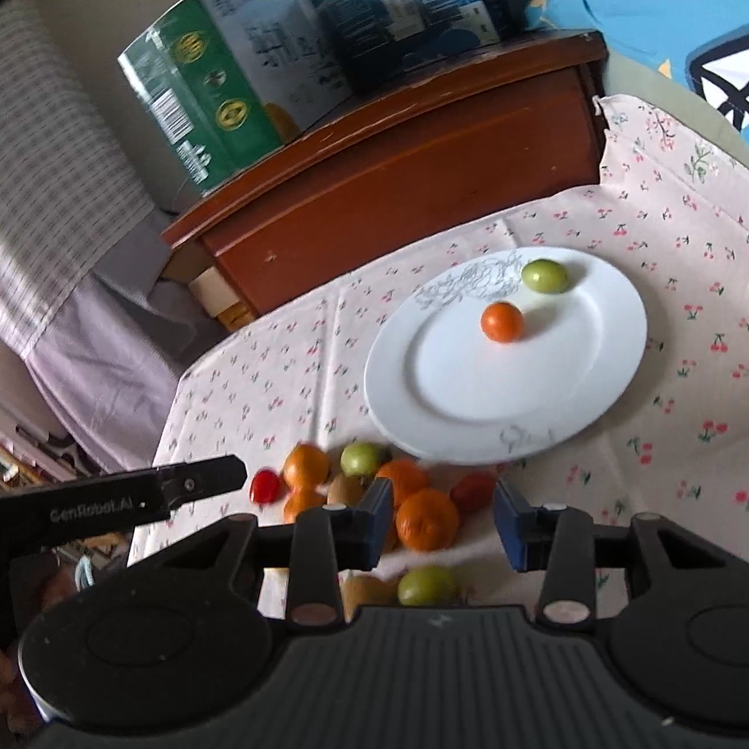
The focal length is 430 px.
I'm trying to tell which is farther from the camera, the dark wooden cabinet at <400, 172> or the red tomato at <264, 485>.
dark wooden cabinet
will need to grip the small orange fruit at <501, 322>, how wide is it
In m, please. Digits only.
0.031
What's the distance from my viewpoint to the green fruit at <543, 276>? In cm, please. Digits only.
30.2
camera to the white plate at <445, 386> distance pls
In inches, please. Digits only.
11.7
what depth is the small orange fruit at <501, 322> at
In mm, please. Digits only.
293
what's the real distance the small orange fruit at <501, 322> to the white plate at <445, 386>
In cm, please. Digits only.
5.9
